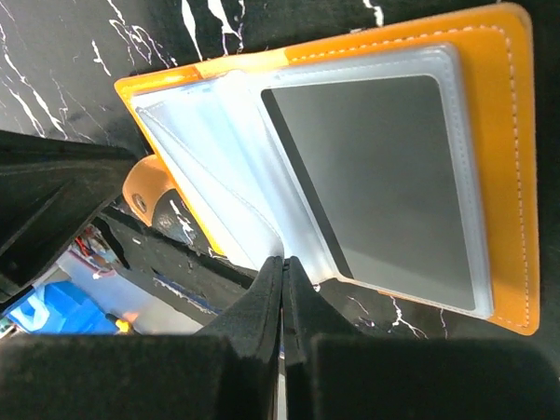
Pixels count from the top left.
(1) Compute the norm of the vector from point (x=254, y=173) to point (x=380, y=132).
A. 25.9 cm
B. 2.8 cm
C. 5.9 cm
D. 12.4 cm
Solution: C
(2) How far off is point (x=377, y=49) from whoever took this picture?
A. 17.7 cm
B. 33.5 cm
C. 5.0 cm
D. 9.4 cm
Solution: D
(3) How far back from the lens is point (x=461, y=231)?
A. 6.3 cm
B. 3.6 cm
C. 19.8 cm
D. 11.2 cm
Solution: D
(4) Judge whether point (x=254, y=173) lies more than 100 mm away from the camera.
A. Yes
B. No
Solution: A
